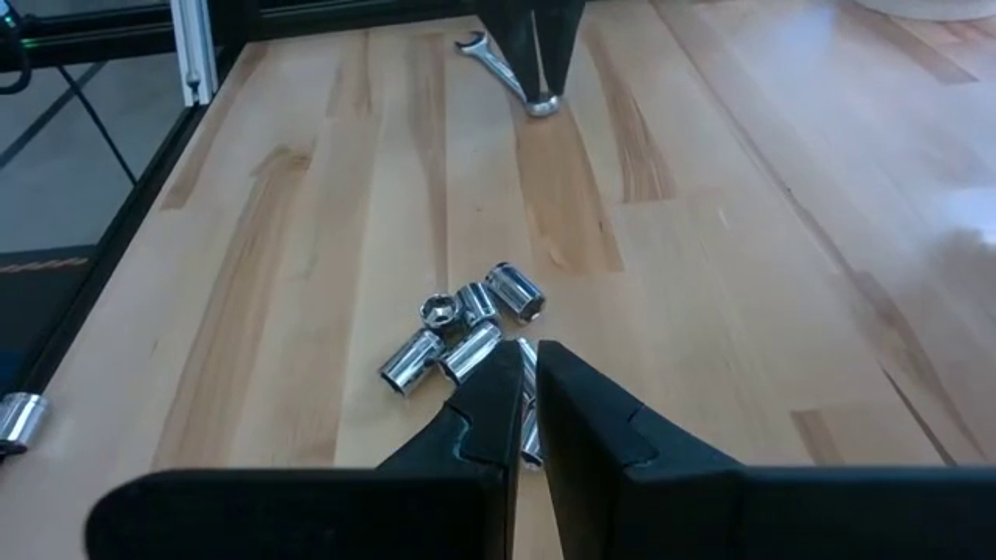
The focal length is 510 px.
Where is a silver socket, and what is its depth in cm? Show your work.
Location: (506, 280)
Endpoints: (495, 266), (537, 316)
Apparent size = sqrt((537 - 495)^2 + (316 - 266)^2) = 65 px
Physical size ≈ 3.0 cm
Distance = focal length * physical size / apparent size = 510 * 3.0 / 65 = 23.5 cm
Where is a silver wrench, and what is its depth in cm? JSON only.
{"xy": [475, 49], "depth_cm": 41.4}
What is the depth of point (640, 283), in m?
0.241
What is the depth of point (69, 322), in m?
0.254
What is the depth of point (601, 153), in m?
0.310
